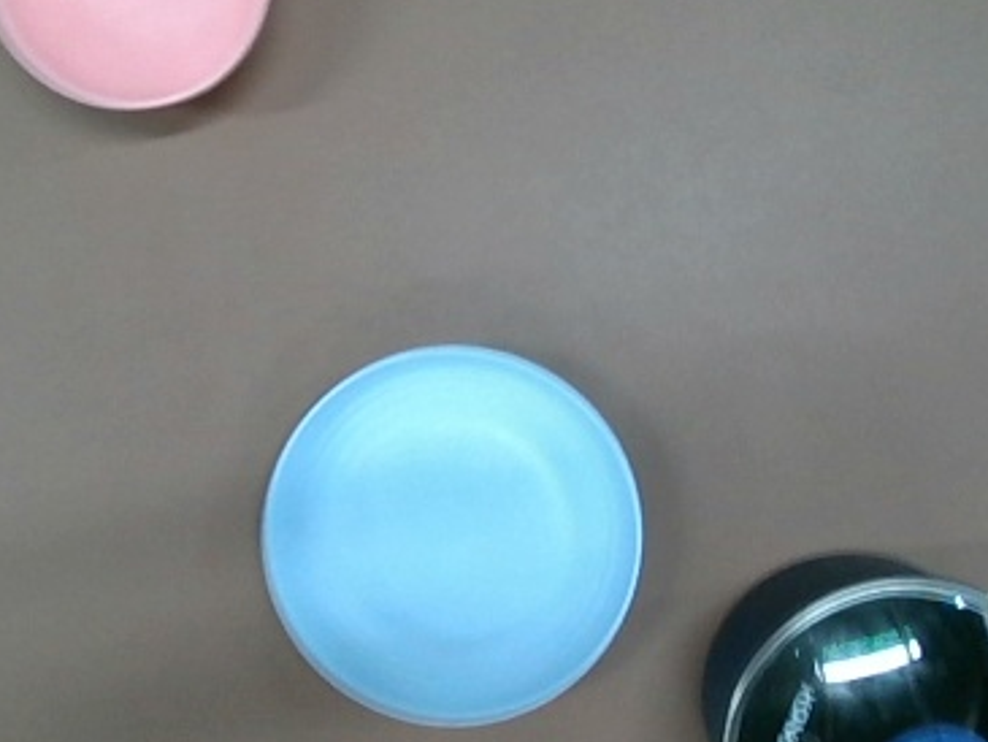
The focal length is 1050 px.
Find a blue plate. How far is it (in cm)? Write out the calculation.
Position in the image: (453, 515)
Opposite edges: (263, 536), (640, 536)
Size in the image = 640 - 263 = 377 px
Actual size ≈ 19.8 cm
Distance = focal length * actual size / size in the image = 1050 * 19.8 / 377 = 55.1 cm
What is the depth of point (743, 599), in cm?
56.5
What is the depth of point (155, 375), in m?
0.565
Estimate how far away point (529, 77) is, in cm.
53.8
